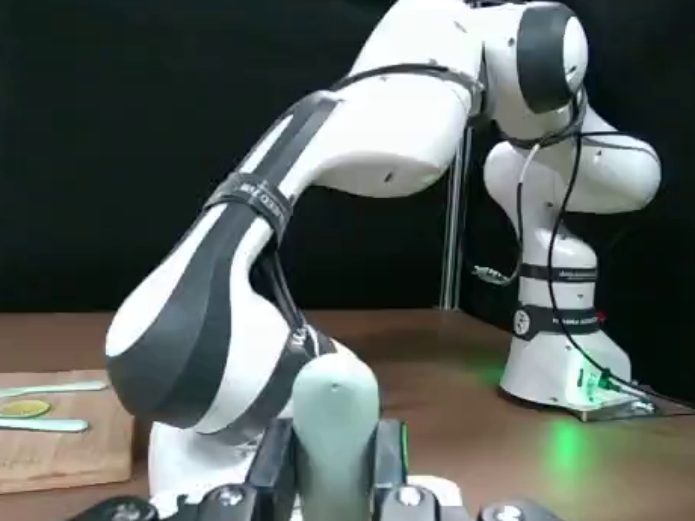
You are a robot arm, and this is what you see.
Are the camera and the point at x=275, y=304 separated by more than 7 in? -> yes
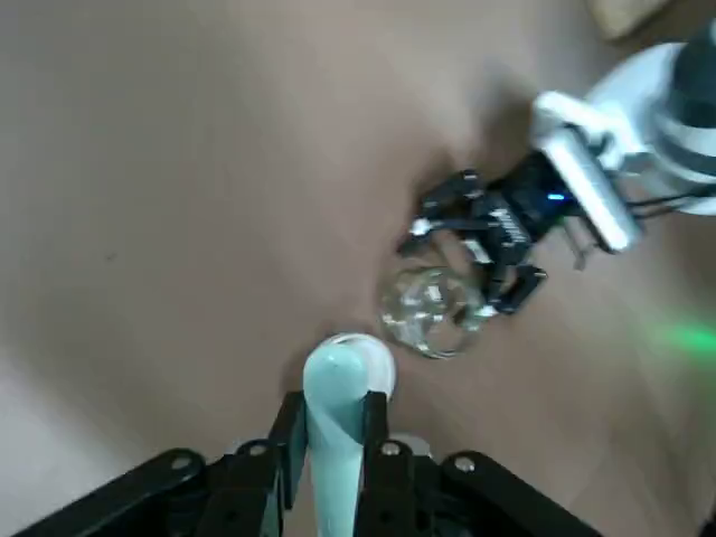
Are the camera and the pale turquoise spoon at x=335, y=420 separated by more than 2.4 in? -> yes
